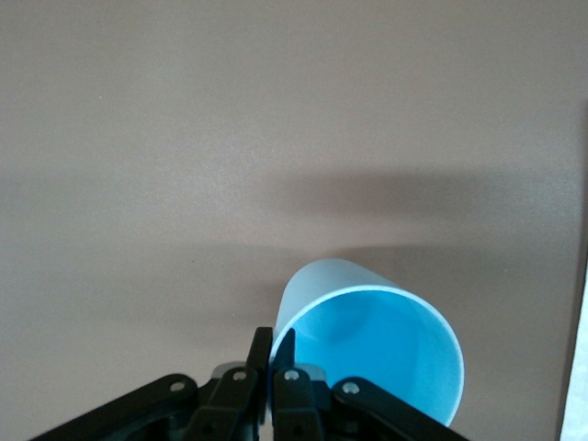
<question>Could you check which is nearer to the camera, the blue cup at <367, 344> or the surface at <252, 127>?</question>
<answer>The blue cup at <367, 344> is nearer.</answer>
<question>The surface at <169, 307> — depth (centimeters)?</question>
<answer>It's about 26.3 centimeters away.</answer>
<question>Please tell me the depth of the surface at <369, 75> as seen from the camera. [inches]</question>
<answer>Its depth is about 9.3 inches.</answer>
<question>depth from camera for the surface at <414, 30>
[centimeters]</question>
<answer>I'd estimate 23.2 centimeters.</answer>
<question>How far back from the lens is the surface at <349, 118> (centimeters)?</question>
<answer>24.1 centimeters or so.</answer>
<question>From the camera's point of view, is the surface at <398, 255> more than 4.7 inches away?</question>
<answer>yes</answer>
